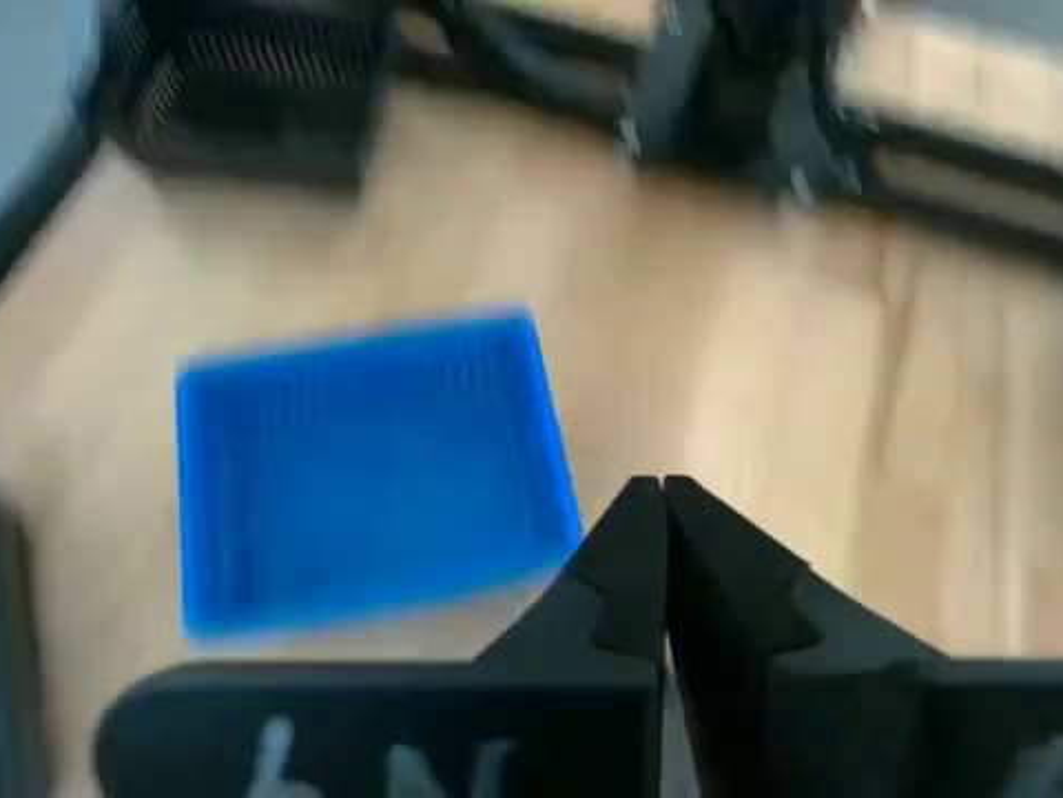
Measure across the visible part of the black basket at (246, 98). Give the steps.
Actual size ≈ 14.5 cm
Edges: (111, 94), (379, 94)
Size in pixels = 379 - 111 = 268 px
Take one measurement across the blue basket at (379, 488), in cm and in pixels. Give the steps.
Actual size ≈ 12.9 cm
Edges: (343, 340), (388, 609)
Size in pixels = √((388 - 343)² + (609 - 340)²) = 273 px
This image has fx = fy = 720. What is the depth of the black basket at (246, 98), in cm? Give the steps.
Distance = focal length · actual size / size in pixels = 720 · 14.5 / 268 = 39.0 cm
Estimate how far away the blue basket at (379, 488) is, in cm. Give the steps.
Distance = focal length · actual size / size in pixels = 720 · 12.9 / 273 = 34.0 cm
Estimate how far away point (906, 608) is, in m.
0.36
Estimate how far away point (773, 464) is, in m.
0.38
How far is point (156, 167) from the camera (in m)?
0.38
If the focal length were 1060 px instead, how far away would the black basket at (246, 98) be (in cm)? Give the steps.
Distance = focal length · actual size / size in pixels = 1060 · 14.5 / 268 = 57.4 cm
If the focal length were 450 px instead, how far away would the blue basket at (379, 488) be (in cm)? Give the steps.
Distance = focal length · actual size / size in pixels = 450 · 12.9 / 273 = 21.3 cm
